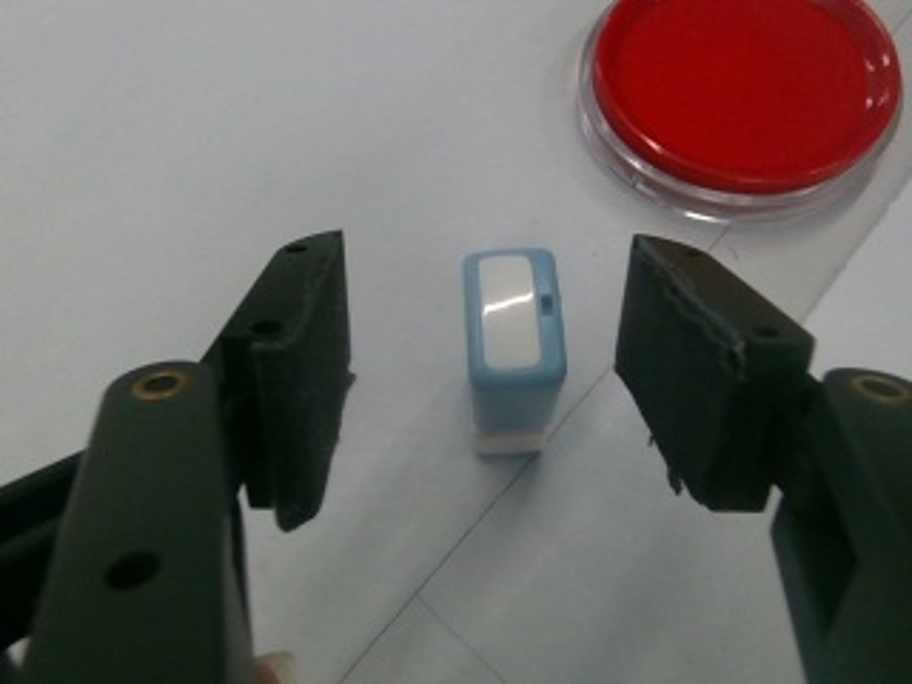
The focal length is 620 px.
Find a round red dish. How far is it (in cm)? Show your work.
Pixel: (748, 86)
Edge pixels: (597, 96), (899, 96)
Size in pixels = 899 − 597 = 302 px
Physical size ≈ 7.4 cm
Distance from the camera = focal length × physical size / size in pixels = 620 × 7.4 / 302 = 15.2 cm
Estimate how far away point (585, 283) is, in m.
0.157
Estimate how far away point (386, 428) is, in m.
0.148
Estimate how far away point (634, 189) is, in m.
0.165
